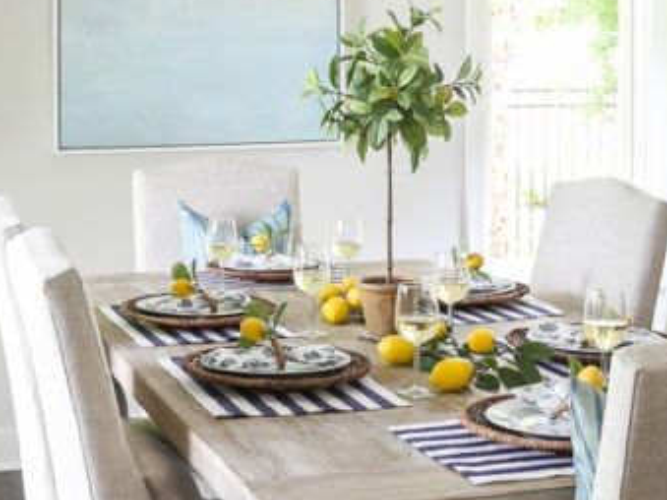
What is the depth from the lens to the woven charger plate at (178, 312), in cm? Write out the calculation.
Opposite edges: (122, 309), (244, 312)
Physical size across the view ≈ 25.5 cm
Size in pixels = sqrt((244 - 122)^2 + (312 - 309)^2) = 122 px
Focal length ≈ 1490 px
Distance = focal length * physical size / size in pixels = 1490 * 25.5 / 122 = 311.4 cm
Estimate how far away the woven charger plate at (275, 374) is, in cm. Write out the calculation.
Opposite edges: (184, 369), (367, 372)
Physical size across the view ≈ 31.5 cm
Size in pixels = sqrt((367 - 184)^2 + (372 - 369)^2) = 183 px
Distance = focal length * physical size / size in pixels = 1490 * 31.5 / 183 = 256.5 cm
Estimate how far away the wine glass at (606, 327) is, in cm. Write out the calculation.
Opposite edges: (605, 289), (605, 358)
Physical size across the view ≈ 12.1 cm
Size in pixels = 358 - 289 = 69 px
Distance = focal length * physical size / size in pixels = 1490 * 12.1 / 69 = 261.3 cm
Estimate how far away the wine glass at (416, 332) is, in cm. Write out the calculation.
Opposite edges: (408, 281), (419, 398)
Physical size across the view ≈ 21.8 cm
Size in pixels = sqrt((419 - 408)^2 + (398 - 281)^2) = 118 px
Distance = focal length * physical size / size in pixels = 1490 * 21.8 / 118 = 275.3 cm
